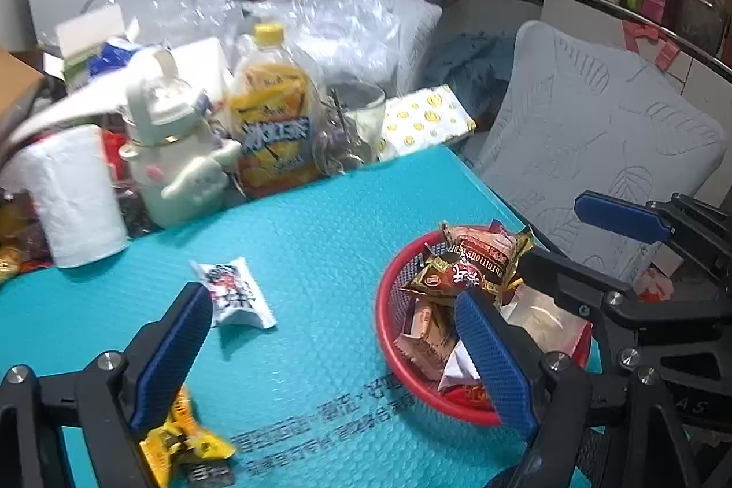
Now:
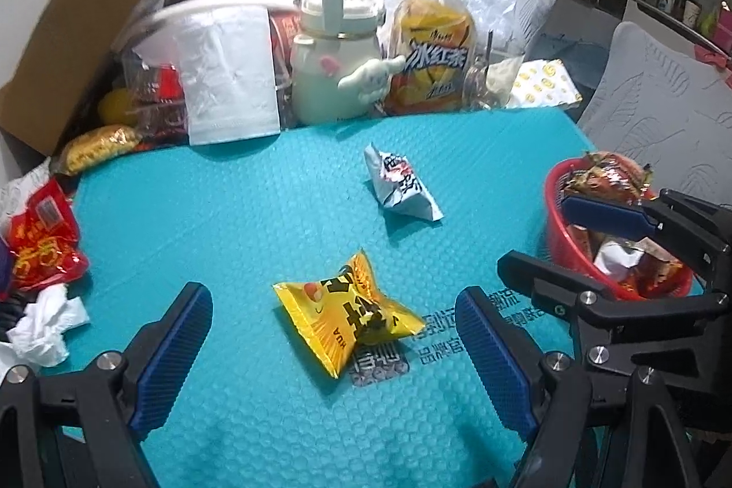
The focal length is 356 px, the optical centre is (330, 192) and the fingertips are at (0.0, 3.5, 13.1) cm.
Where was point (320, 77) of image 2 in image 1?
[150, 186]
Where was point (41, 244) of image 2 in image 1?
out of view
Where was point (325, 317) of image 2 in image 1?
[150, 442]
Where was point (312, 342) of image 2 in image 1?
[149, 458]
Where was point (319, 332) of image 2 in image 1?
[148, 454]
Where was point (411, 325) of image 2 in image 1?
[222, 450]
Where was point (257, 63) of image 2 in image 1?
[90, 186]
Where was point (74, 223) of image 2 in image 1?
out of view
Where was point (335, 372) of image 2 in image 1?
[164, 486]
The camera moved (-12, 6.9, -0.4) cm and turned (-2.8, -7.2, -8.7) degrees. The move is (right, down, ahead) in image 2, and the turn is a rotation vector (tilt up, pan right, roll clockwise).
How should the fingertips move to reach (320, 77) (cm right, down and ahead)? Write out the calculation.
In image 1: (150, 186)
Lens distortion: too large to triangulate
Estimated depth ≈ 34.0 cm
Right of the camera ≈ -1.0 cm
Down from the camera ≈ -11.5 cm
From the fingertips = (right, down, depth) − fingertips = (-1.0, -11.5, 34.0) − (0.0, 3.5, 13.1) = (-1.0, -15.0, 20.9) cm
Between the fingers? no
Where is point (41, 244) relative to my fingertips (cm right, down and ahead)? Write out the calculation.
In image 1: out of view, so can't triangulate
Estimated depth ≈ 21.0 cm
Right of the camera ≈ -22.8 cm
Down from the camera ≈ 4.1 cm
From the fingertips = (right, down, depth) − fingertips = (-22.8, 4.1, 21.0) − (0.0, 3.5, 13.1) = (-22.8, 0.6, 7.9) cm
Between the fingers? no
